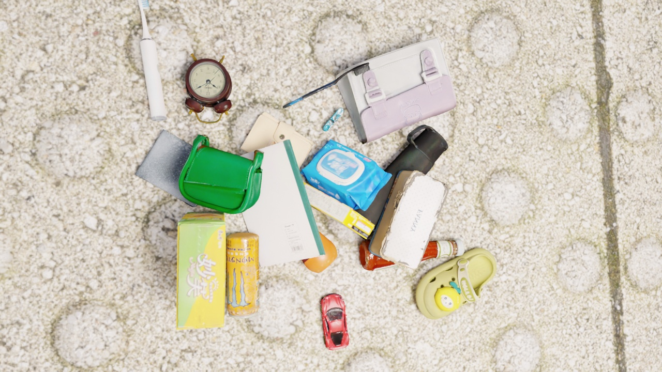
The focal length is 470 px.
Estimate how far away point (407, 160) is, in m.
0.871
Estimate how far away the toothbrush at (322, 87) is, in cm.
85.3
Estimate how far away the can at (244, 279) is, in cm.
85.3
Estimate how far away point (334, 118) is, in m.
0.902
